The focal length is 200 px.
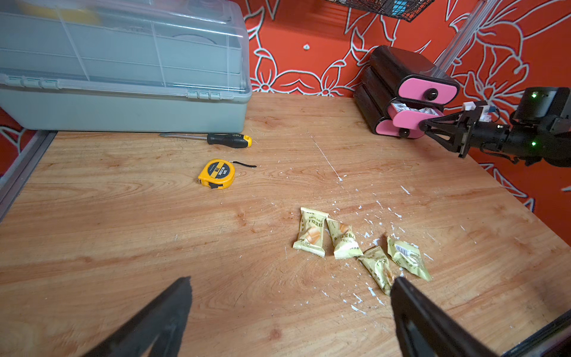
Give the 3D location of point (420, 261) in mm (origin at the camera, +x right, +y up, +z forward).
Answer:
(233, -145, 351)

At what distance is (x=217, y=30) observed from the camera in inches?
13.24

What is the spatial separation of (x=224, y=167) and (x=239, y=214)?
0.313 ft

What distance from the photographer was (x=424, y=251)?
1.286ft

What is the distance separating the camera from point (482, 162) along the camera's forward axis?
706mm

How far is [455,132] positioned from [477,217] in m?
0.200

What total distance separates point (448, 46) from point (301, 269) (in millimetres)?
949

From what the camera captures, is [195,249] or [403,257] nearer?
[195,249]

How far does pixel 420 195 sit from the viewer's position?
0.493 metres

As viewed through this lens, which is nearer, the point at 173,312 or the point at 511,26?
the point at 173,312

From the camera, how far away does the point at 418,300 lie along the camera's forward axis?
0.249 feet

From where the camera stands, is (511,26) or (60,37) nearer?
(60,37)

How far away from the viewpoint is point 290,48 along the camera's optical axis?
609 millimetres

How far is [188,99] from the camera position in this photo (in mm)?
386

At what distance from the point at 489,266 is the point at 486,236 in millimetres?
80

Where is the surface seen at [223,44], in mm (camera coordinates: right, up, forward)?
(-113, 210, 349)

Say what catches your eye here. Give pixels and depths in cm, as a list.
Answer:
- drawer chest (398, 68): 54.2 cm

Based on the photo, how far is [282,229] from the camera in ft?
1.173
